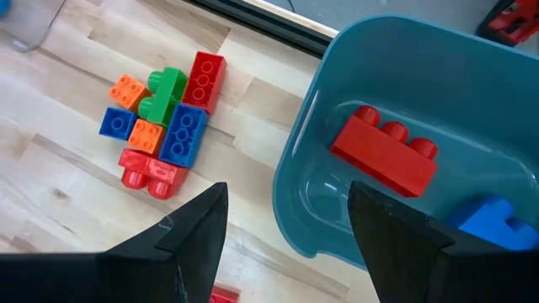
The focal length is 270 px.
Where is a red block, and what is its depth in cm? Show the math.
Position in the image: (383, 151)
Edge pixels: (344, 124), (432, 177)
Span in the image = √((432 - 344)² + (177 - 124)²) = 103 px
Actual span ≈ 9.7 cm
Depth = focal length · actual span / span in the image = 270 · 9.7 / 103 = 25.4 cm
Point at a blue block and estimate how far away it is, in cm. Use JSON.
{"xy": [488, 223], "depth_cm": 25.1}
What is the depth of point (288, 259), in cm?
28.8
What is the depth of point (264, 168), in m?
0.305
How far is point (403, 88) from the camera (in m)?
0.264
